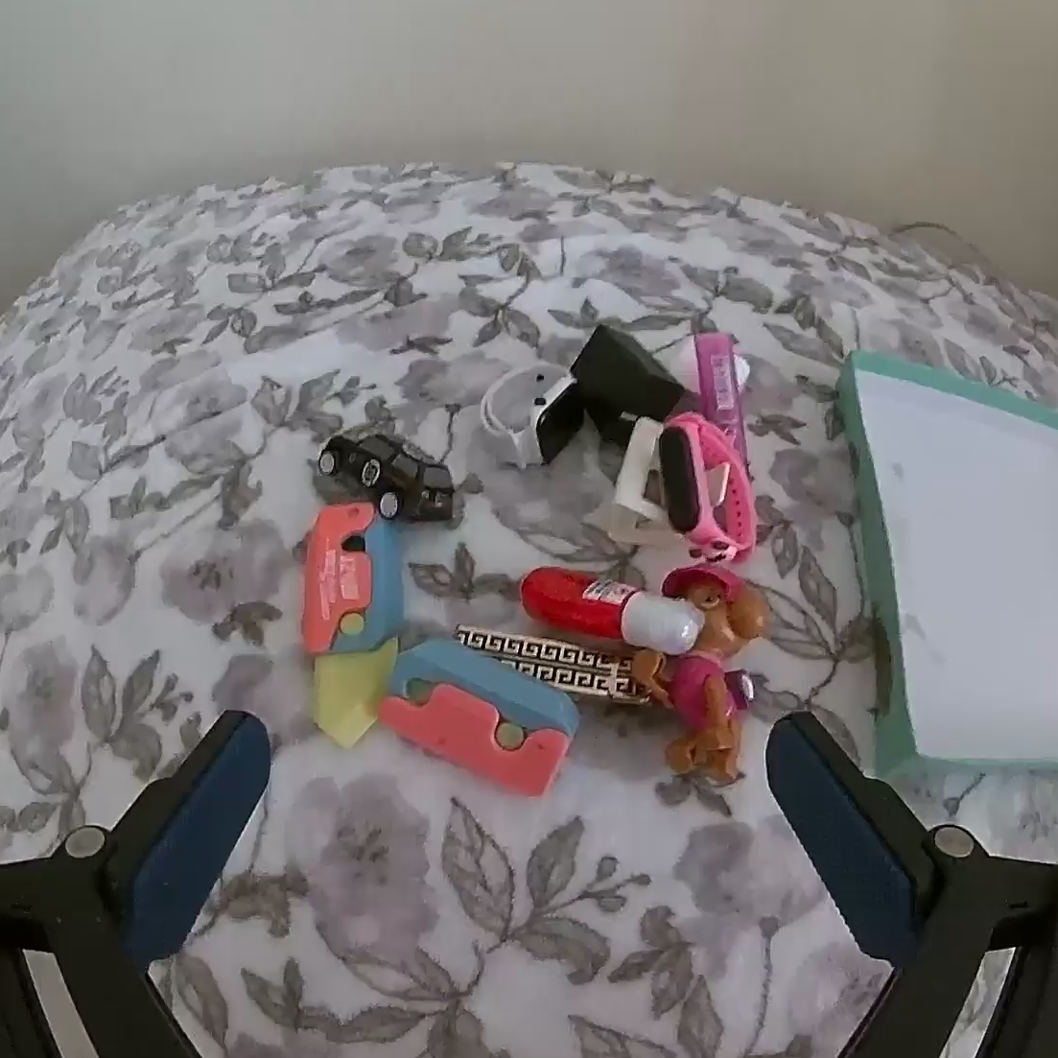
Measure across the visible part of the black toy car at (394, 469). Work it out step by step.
Physical span ≈ 2.8 cm
Edges: (376, 501), (407, 448)
Span in the image = √((407 − 376)² + (501 − 448)²) = 61 px
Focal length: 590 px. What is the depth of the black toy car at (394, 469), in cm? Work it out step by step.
Distance from the camera = focal length × physical span ÷ span in the image = 590 × 2.8 ÷ 61 = 27.1 cm
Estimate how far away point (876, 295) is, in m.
0.371
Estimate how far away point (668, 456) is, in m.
0.244
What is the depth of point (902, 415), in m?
0.302
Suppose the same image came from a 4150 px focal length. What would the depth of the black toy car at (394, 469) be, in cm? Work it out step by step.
Distance from the camera = focal length × physical span ÷ span in the image = 4150 × 2.8 ÷ 61 = 190.5 cm
